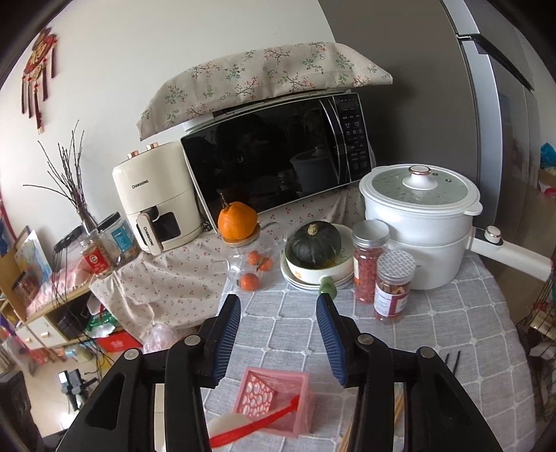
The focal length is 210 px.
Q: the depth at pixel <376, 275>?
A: 28.3 cm
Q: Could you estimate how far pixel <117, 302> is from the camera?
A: 55.3 cm
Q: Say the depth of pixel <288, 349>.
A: 32.5 cm
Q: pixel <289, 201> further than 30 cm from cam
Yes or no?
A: yes
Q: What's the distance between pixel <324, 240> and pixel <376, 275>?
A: 12.9 cm
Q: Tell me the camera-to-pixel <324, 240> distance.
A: 38.6 cm
